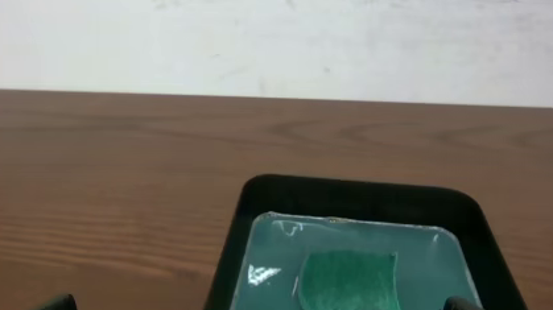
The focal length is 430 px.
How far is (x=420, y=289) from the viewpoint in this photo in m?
0.306

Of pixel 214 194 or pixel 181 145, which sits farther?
pixel 181 145

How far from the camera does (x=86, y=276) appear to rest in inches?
12.37

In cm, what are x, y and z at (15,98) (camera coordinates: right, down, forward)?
(-37.3, -8.1, 59.6)

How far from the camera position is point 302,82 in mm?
582

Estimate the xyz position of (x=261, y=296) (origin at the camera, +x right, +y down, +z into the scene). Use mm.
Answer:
(-10, 99, 296)

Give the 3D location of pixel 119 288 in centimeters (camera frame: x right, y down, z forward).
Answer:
(-11.5, 9.7, 30.5)

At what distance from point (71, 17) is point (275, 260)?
433mm

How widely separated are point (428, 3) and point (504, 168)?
0.706 ft

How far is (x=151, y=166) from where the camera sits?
44.8 cm

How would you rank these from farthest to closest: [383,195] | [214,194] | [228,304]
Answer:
[214,194] > [383,195] > [228,304]

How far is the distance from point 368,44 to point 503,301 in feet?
1.201

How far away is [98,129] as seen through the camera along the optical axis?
51.7 centimetres

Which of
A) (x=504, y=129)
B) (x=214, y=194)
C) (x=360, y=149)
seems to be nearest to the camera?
(x=214, y=194)

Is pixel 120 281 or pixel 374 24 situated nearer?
pixel 120 281

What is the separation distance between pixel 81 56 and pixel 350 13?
36.1cm

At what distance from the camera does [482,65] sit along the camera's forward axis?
22.09 inches

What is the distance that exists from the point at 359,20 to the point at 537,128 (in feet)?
0.841

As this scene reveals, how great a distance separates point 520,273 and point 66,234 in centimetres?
36.5

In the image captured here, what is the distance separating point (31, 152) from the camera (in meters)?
0.469

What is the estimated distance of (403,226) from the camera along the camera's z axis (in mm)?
364

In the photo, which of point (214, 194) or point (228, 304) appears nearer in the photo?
point (228, 304)

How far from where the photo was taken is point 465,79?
57.2 cm
